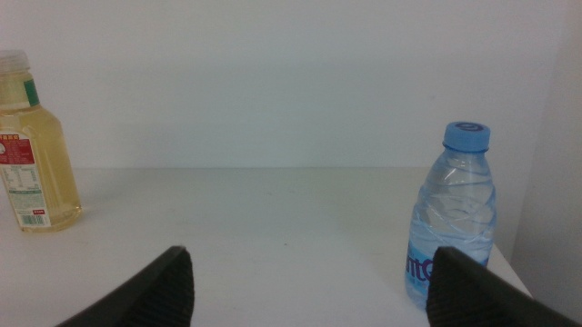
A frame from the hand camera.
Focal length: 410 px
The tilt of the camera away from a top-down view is 68°.
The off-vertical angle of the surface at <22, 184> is 3°.
